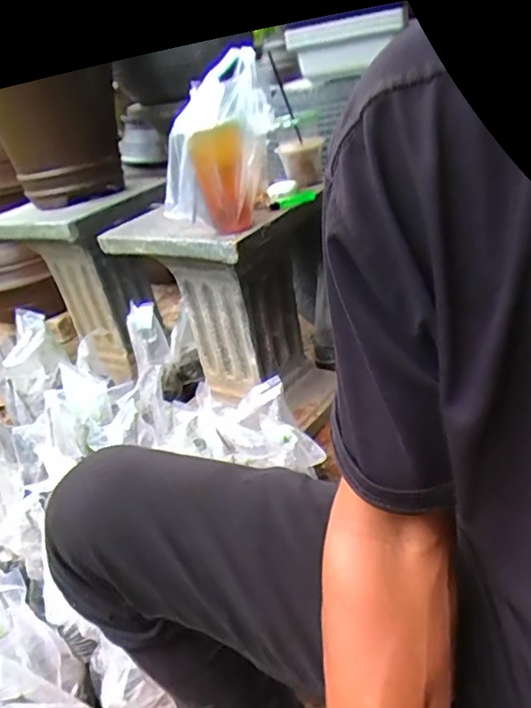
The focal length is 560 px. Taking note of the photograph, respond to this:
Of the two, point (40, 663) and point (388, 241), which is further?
point (40, 663)

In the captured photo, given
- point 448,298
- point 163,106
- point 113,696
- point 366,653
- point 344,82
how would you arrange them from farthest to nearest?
1. point 163,106
2. point 344,82
3. point 113,696
4. point 366,653
5. point 448,298

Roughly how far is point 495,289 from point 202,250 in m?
0.66

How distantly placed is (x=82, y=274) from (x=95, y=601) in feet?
3.59

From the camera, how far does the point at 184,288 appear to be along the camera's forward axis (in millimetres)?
1046

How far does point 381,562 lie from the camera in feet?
1.08

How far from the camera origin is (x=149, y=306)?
1143mm

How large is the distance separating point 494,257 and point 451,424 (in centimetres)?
8.0

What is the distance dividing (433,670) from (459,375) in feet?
0.64

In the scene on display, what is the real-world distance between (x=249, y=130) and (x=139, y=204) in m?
0.71

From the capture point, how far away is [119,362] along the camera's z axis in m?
1.36

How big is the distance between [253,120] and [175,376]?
0.62 m

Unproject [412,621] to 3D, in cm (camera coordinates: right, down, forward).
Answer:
(8.6, 15.6, 32.7)

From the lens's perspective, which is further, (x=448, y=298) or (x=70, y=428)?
(x=70, y=428)

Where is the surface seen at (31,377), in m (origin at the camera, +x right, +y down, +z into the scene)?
(-0.503, 0.051, 1.199)

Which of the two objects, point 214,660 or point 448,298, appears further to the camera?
point 214,660

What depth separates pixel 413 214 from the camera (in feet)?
0.76

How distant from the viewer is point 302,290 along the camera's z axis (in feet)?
4.17

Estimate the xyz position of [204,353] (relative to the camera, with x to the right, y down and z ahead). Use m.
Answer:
(-0.124, -0.001, 1.133)

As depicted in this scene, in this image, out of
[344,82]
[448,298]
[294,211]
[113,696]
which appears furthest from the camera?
[344,82]

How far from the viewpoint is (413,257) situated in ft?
0.77

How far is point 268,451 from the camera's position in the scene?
78.0 cm

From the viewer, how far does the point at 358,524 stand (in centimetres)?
33.4
